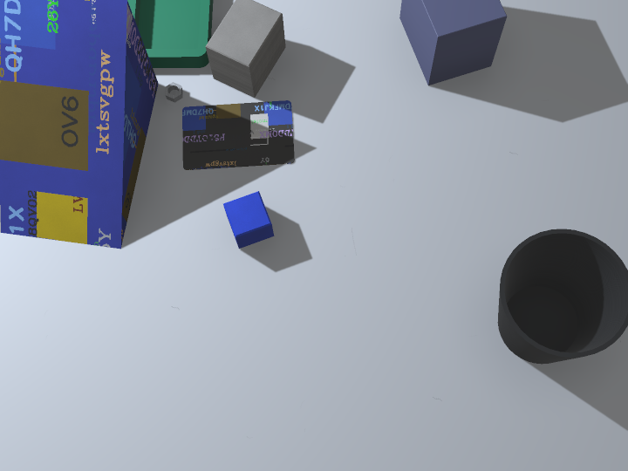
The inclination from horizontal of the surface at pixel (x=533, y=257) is 81 degrees.
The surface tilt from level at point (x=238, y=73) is 90 degrees.
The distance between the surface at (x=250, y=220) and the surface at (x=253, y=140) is 8.0 cm.
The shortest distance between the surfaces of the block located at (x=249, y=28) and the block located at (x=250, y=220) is 9.0 cm.
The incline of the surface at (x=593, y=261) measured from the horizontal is 81 degrees.
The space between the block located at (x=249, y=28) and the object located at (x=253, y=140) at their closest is 0.4 cm.
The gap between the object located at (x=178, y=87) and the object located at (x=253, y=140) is 0.8 cm.
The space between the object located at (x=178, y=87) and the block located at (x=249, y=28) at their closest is 2.6 cm.
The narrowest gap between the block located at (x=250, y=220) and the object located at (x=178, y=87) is 10.6 cm.
